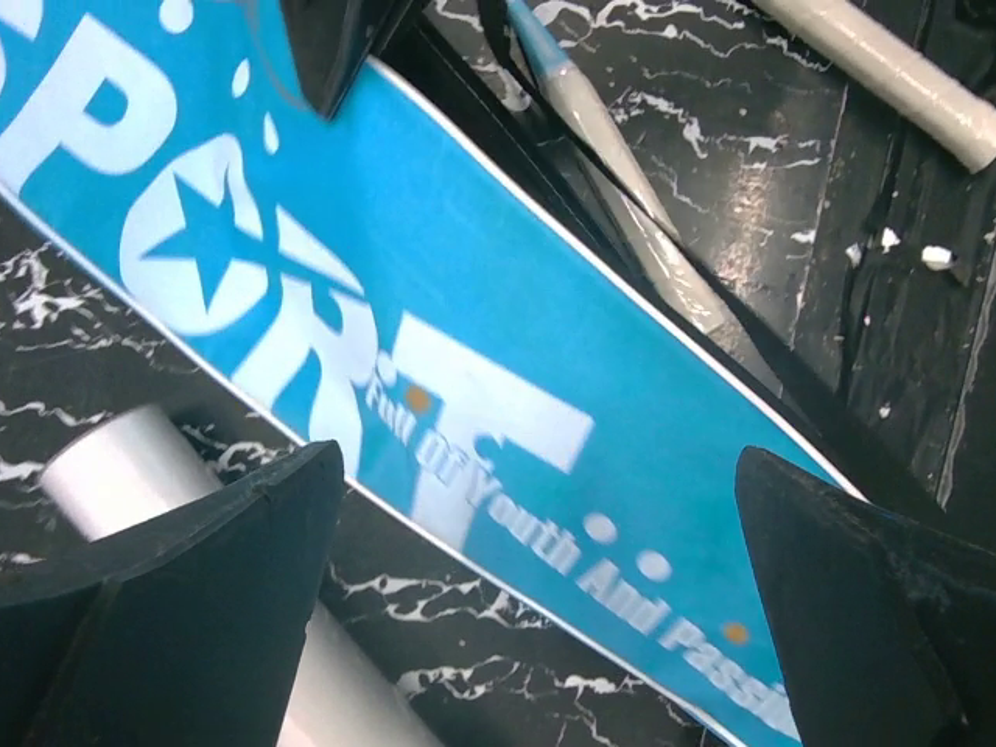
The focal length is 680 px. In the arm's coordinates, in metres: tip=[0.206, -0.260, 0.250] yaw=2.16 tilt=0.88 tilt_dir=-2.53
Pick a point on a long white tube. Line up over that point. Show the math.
Long white tube: at (890, 69)
Where the gripper would land: (552, 410)
Error right in the picture ≈ 0.177 m
Error up in the picture ≈ 0.181 m
Picture right, in the arm's axes = (cos(yaw), sin(yaw)) = (cos(2.16), sin(2.16)) = (-0.556, 0.831)
Picture up, in the arm's axes = (-sin(yaw), cos(yaw)) = (-0.831, -0.556)
Move = error right · picture right + error up · picture up = 0.177 · (-0.556, 0.831) + 0.181 · (-0.831, -0.556) = (-0.249, 0.046) m
New position = tip + move = (0.206, -0.260) + (-0.249, 0.046) = (-0.043, -0.214) m
Distance to move = √((-0.249)² + 0.046²) = 0.253 m
Lined up before moving (within 0.02 m)? 0.253 ≥ 0.02, so no
